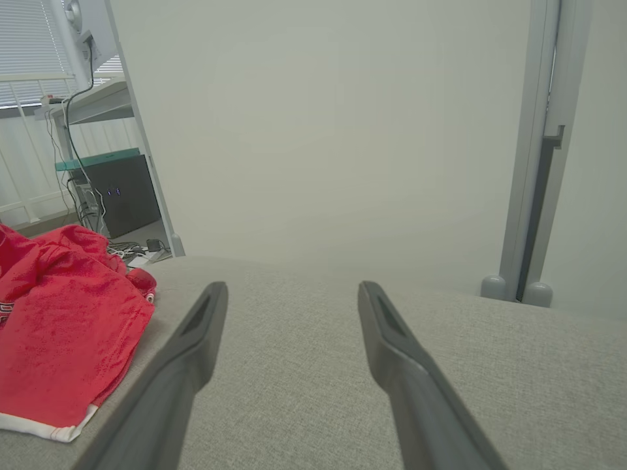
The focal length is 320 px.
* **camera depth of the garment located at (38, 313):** 24.8 centimeters
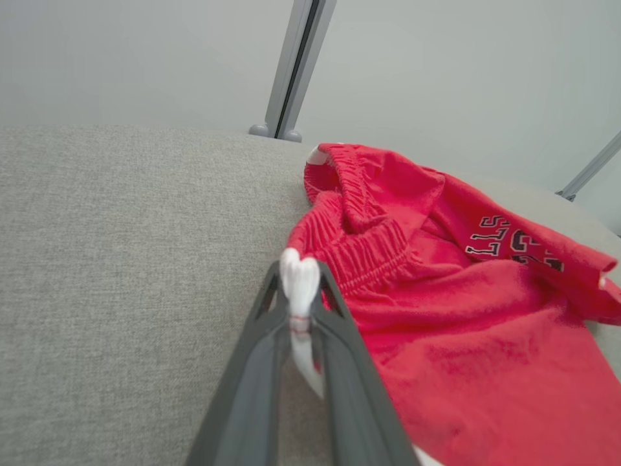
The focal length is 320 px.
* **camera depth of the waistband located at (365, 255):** 16.4 centimeters
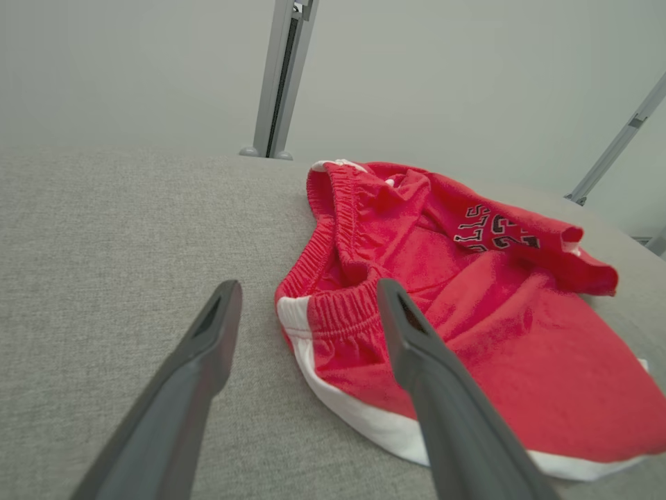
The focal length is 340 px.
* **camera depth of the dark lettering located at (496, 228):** 25.7 centimeters
